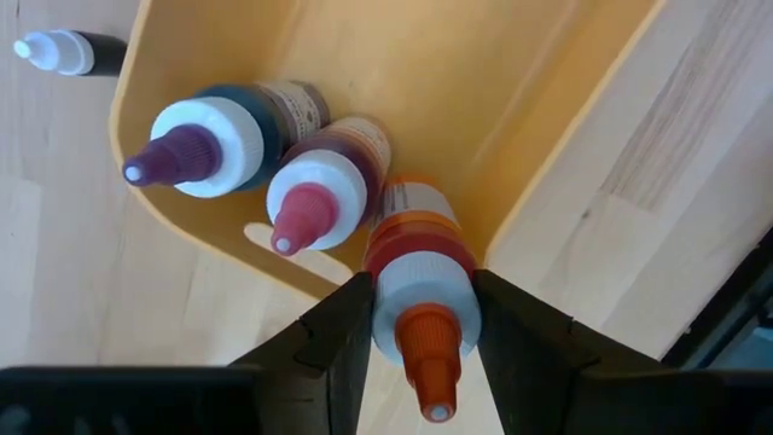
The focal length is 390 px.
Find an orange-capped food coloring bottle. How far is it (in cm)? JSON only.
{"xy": [419, 261], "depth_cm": 9.5}
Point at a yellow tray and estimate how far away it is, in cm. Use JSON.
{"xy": [476, 73], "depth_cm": 18.2}
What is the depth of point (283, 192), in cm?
10.6
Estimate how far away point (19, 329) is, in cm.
26.2
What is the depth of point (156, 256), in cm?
23.5
